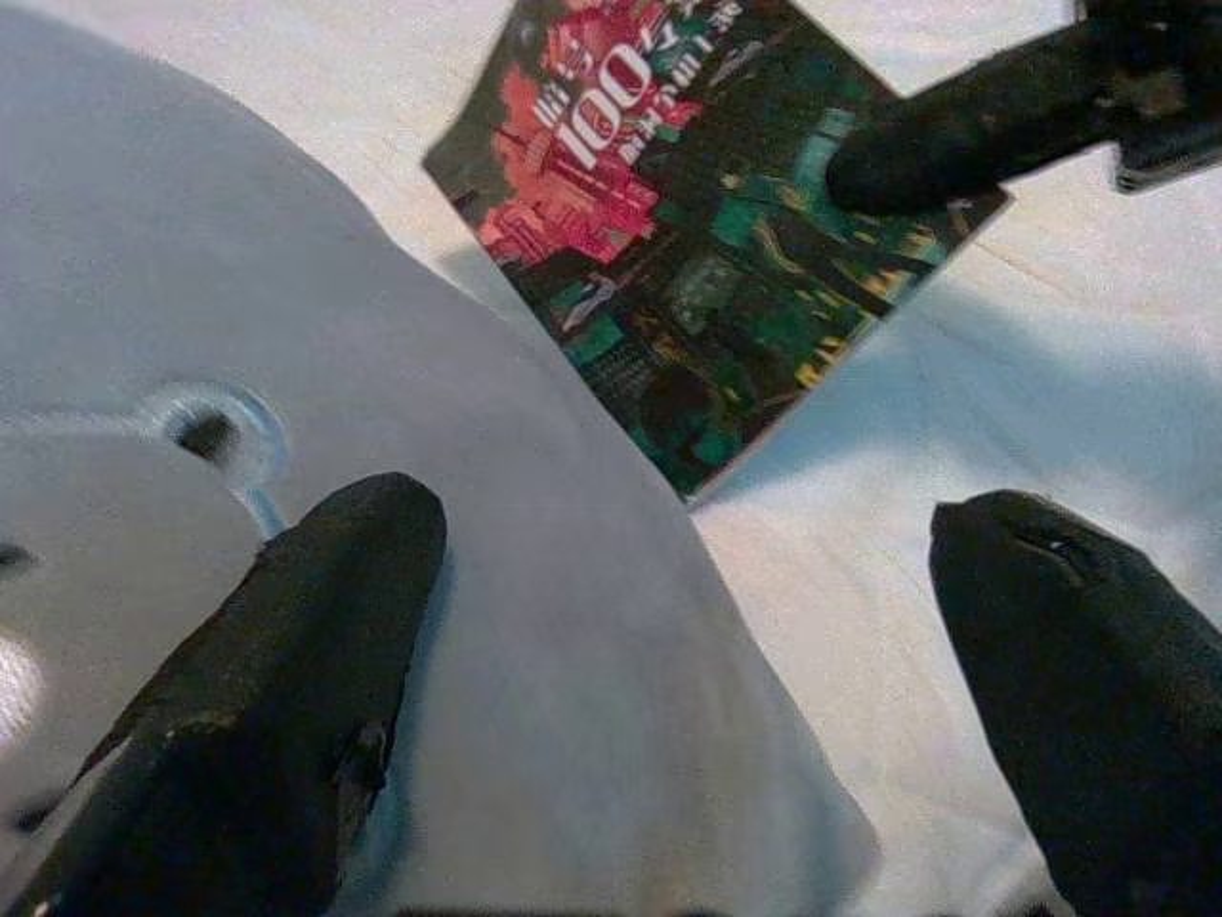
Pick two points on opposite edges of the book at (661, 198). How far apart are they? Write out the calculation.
True size ~ 14.5 cm
Edges: (537, 317), (832, 37)
Size in the image = sqrt((832 - 537)**2 + (317 - 37)**2) = 407 px
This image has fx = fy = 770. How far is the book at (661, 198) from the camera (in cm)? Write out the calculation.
Distance = focal length * true size / size in the image = 770 * 14.5 / 407 = 27.4 cm
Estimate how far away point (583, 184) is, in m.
0.295
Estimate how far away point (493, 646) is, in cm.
11.1
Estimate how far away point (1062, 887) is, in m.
0.074
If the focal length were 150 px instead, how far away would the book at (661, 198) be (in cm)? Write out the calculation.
Distance = focal length * true size / size in the image = 150 * 14.5 / 407 = 5.3 cm
